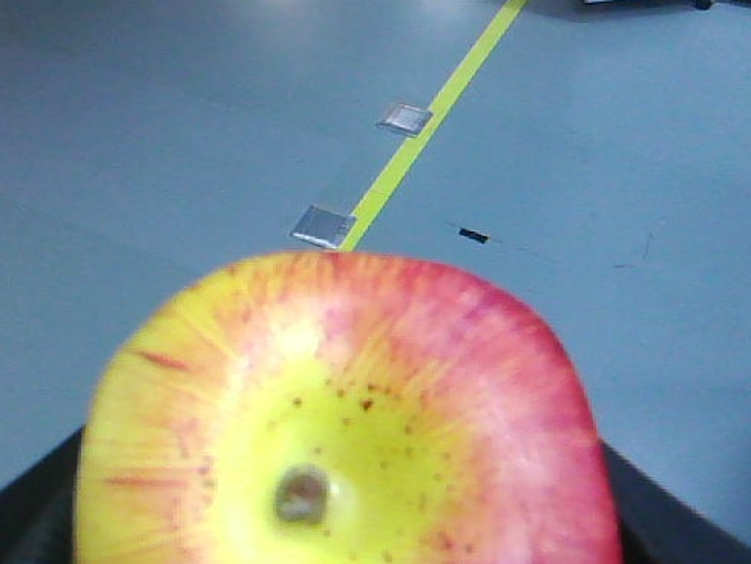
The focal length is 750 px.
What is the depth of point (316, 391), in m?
0.095
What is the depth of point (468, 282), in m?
0.105
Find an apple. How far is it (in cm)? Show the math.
Location: (341, 469)
Edge pixels: (81, 459), (603, 459)
Apparent size = 603 - 81 = 522 px
Physical size ≈ 6.4 cm
Distance = focal length * physical size / apparent size = 750 * 6.4 / 522 = 9.2 cm
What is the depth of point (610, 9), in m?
2.340
